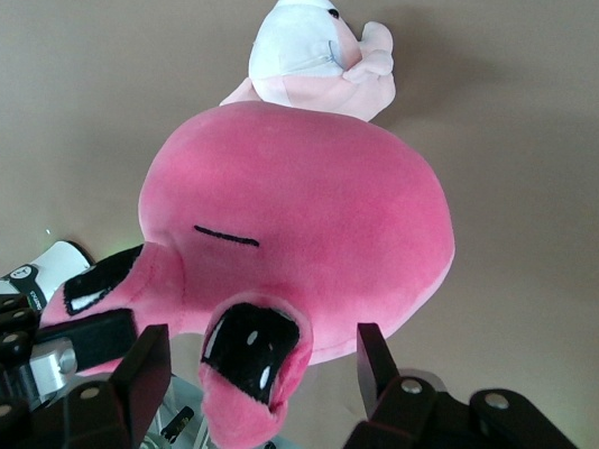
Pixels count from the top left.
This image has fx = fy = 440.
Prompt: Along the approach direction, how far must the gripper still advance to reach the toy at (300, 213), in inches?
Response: about 2.3 inches

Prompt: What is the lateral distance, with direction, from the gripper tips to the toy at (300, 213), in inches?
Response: 0.6 inches to the right

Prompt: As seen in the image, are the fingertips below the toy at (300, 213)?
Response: yes

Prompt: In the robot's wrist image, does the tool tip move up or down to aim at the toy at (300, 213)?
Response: up

